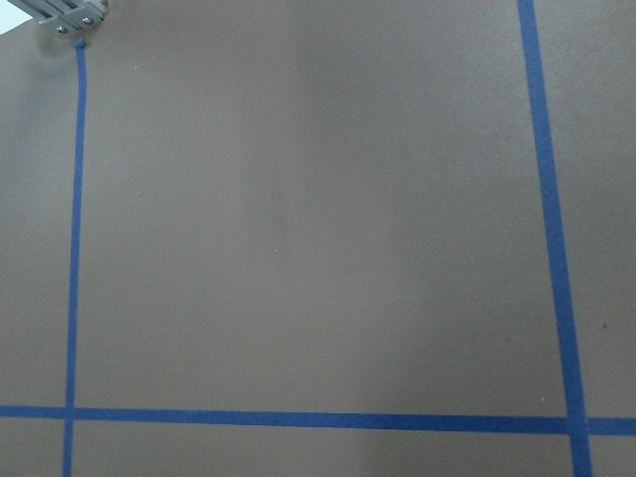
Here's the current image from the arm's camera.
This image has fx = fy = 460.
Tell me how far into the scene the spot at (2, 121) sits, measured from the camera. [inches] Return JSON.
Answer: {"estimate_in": 19.2}
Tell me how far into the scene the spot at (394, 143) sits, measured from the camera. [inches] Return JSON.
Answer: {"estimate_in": 13.3}
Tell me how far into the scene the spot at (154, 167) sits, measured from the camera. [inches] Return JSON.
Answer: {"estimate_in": 16.1}
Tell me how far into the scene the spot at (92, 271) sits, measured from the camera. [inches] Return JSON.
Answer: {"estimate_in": 16.4}
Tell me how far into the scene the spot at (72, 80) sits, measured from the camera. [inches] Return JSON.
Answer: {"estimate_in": 18.1}
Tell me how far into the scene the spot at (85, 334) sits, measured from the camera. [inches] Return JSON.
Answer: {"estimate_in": 16.1}
